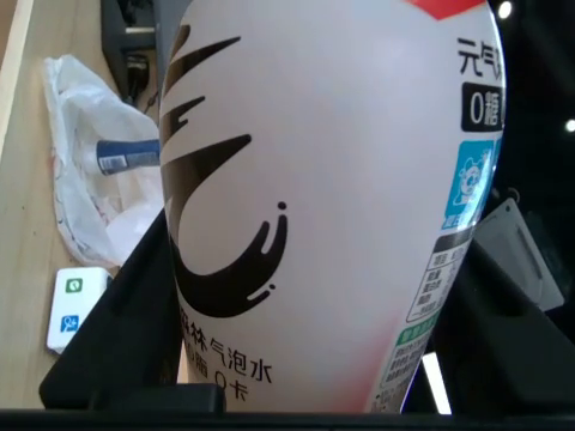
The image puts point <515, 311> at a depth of 83 millimeters.
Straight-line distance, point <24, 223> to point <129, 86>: 783 millimeters.
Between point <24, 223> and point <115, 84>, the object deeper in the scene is point <115, 84>.
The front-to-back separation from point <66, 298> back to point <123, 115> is 231 millimeters.
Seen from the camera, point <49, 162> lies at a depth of 483 millimeters.
